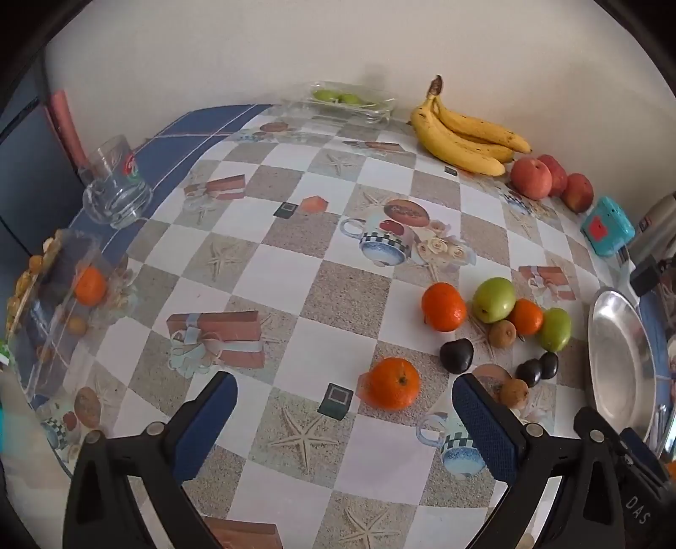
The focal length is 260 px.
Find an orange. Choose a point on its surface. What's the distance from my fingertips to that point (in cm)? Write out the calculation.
Where the fingertips would meet: pixel (342, 365), depth ≈ 13.1 cm
Orange: pixel (444, 309), depth ≈ 18.7 cm
Ahead = object depth - fingertip depth = 18.7 - 13.1 = 5.6 cm
Right of the fingertips ≈ 7.8 cm
Down from the fingertips ≈ -2.6 cm
Straight-line distance = sqrt(ahead^2 + right^2 + down^2) = sqrt(5.6^2 + 7.8^2 + (-2.6)^2) = 9.9 cm
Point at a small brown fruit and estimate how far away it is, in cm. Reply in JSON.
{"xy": [503, 332], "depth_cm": 19.2}
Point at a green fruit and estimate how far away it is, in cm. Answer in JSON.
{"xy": [494, 300], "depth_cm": 19.3}
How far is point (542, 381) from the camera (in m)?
0.190
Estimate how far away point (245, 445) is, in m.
0.160
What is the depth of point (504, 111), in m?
0.322
